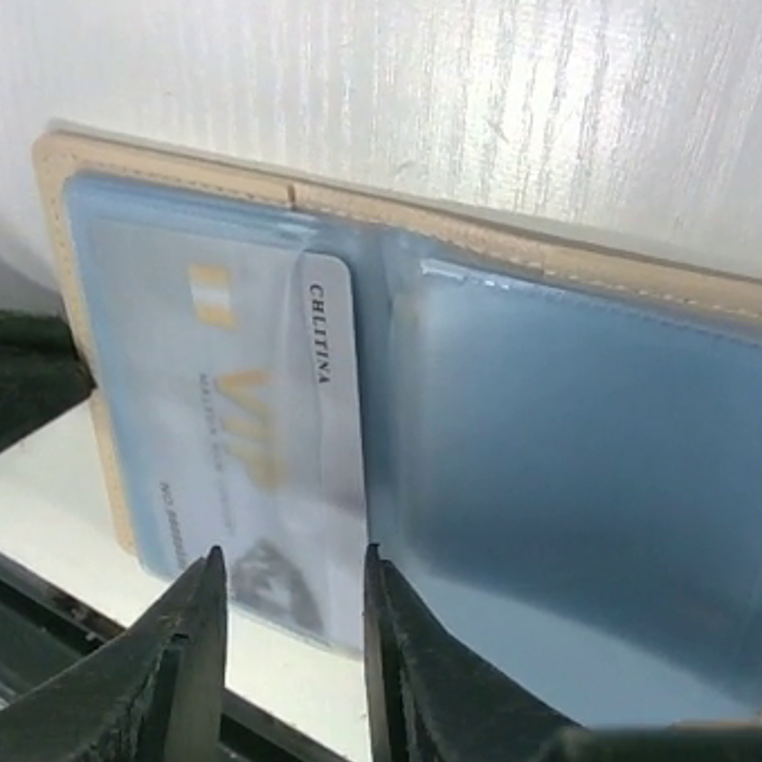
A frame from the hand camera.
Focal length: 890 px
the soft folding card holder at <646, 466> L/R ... right
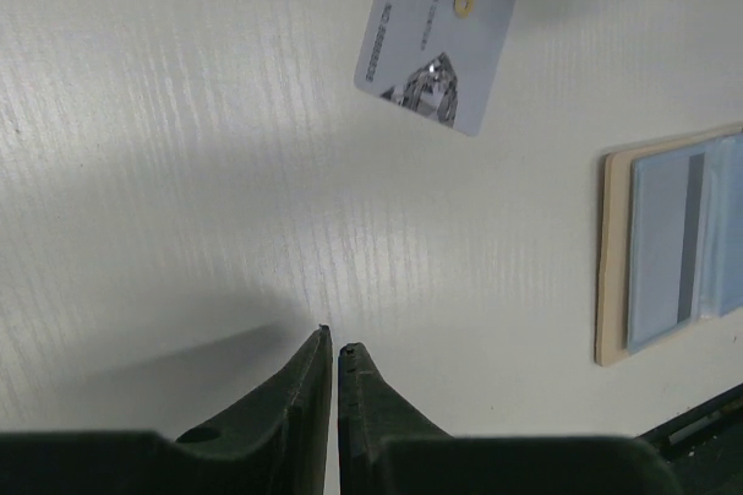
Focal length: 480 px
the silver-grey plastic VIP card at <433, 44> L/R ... right
